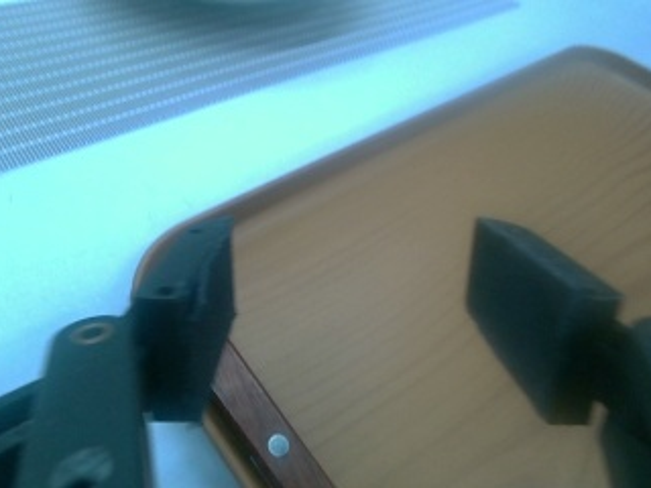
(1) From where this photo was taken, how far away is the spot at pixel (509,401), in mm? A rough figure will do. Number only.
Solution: 160
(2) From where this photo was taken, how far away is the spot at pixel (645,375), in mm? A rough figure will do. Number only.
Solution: 62
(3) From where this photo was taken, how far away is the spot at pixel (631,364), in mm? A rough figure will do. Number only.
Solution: 66
